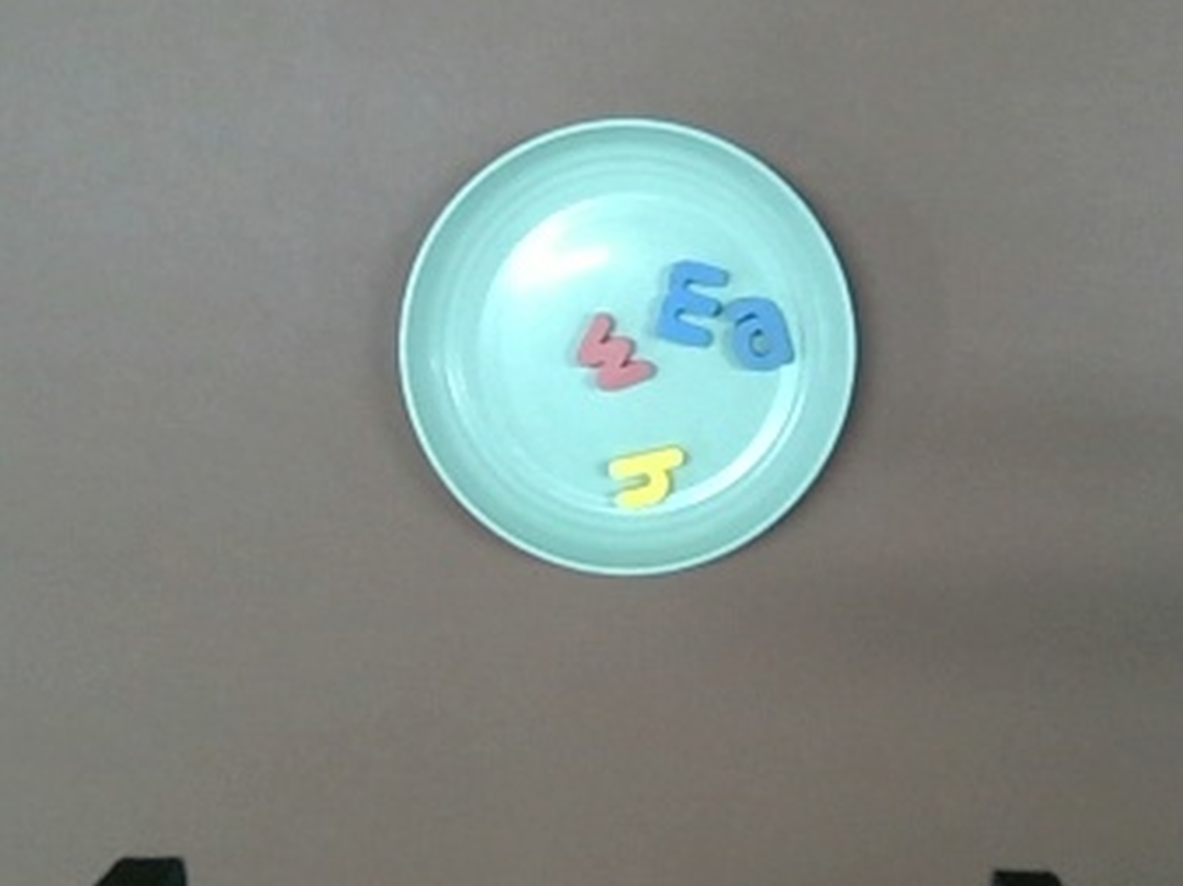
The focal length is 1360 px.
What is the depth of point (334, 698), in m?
0.64
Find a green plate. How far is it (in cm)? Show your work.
Location: (631, 341)
Opposite edges: (400, 346), (855, 346)
Span in the image = 855 - 400 = 455 px
Real span ≈ 20.1 cm
Distance = focal length × real span / span in the image = 1360 × 20.1 / 455 = 60.1 cm
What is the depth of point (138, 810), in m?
0.65
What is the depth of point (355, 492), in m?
0.63
